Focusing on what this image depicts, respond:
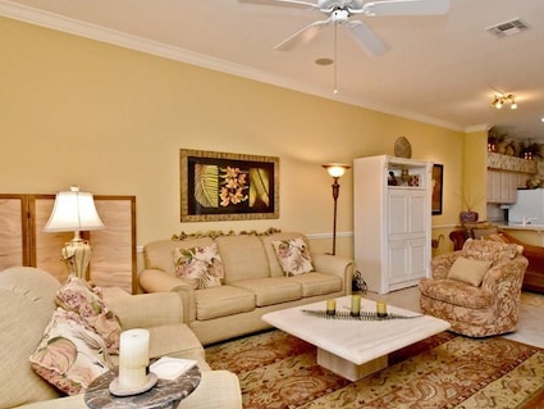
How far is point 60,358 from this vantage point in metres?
1.41

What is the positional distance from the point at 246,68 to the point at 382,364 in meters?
3.42

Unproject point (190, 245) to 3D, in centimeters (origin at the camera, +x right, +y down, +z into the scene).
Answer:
(-82, 42, 388)

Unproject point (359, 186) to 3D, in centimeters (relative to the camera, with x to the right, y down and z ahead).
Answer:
(128, -26, 540)

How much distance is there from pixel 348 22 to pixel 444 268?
2.80 meters

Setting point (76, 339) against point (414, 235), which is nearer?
point (76, 339)

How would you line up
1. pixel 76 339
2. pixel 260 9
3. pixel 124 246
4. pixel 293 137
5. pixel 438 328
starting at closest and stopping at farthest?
pixel 76 339
pixel 438 328
pixel 260 9
pixel 124 246
pixel 293 137

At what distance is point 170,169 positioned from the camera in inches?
158

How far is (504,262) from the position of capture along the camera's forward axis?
346 cm

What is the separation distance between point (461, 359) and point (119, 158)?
11.6ft

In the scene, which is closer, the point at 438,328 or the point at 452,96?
the point at 438,328

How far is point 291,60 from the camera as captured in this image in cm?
415

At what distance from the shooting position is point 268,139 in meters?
4.68

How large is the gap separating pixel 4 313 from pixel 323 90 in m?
4.46

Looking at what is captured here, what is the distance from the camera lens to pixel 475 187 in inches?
277

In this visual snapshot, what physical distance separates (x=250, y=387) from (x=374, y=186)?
11.2ft

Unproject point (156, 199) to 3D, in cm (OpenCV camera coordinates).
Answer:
(-115, -4, 392)

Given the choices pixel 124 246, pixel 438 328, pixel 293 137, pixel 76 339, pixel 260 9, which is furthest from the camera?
pixel 293 137

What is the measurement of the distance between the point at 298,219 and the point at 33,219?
2873 millimetres

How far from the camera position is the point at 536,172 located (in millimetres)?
8297

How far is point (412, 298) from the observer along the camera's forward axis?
4794 millimetres

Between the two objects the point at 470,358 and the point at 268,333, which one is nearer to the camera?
the point at 470,358

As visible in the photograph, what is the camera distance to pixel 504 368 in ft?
8.89
